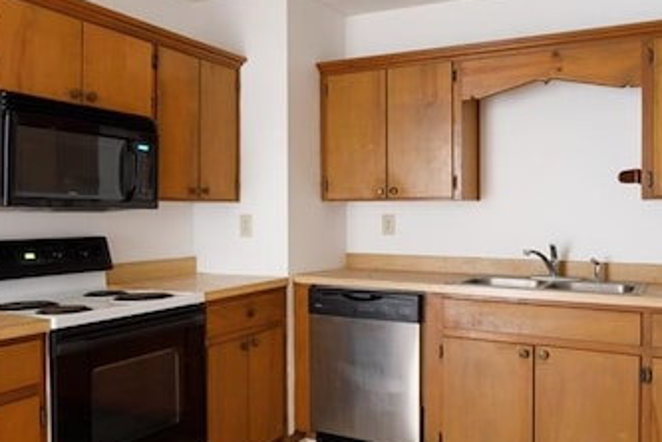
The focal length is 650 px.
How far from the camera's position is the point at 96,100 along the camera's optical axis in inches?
106

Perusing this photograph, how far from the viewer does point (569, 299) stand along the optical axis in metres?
2.79

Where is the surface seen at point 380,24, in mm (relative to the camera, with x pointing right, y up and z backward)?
(299, 1191, -3964)

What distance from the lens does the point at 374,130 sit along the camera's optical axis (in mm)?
3562

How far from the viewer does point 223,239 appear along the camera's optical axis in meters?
3.62

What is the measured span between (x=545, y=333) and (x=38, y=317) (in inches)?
80.9

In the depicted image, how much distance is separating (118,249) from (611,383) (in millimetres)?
2323

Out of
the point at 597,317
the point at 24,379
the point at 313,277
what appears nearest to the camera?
the point at 24,379

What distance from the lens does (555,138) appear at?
342cm

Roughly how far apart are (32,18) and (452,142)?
6.61ft

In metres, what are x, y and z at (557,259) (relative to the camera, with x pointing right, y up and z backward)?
(1.17, -0.20, -3.37)

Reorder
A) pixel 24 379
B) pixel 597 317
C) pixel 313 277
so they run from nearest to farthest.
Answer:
pixel 24 379
pixel 597 317
pixel 313 277

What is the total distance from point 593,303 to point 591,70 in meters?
1.08

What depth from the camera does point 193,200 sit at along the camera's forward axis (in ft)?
10.5

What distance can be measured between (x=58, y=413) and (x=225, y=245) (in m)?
1.60

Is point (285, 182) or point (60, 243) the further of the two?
point (285, 182)

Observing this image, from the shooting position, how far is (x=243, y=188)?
3.58 m

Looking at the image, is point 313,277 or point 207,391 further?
point 313,277

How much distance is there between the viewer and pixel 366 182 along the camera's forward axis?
359 cm

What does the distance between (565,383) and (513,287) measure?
47 centimetres

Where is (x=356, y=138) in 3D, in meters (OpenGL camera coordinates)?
(0.14, 0.46, -3.62)

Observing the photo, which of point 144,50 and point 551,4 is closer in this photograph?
point 144,50

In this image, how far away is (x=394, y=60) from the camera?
349 centimetres
